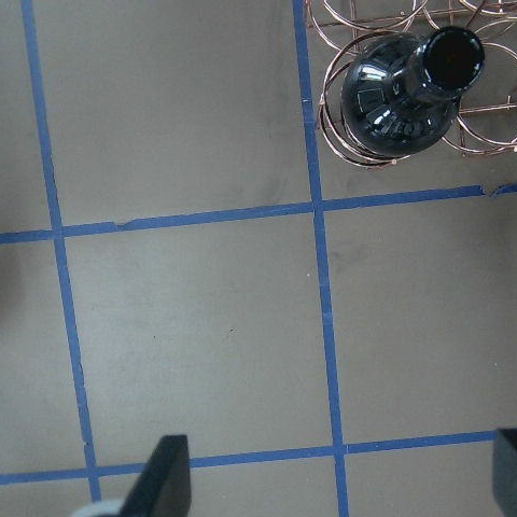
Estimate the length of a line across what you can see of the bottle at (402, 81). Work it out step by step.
Actual size ≈ 6.8 cm
Edge pixels: (357, 56), (457, 112)
Size in the image = sqrt((457 - 357)^2 + (112 - 56)^2) = 115 px
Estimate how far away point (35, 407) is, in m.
0.485
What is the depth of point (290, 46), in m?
0.446
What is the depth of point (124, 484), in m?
0.494
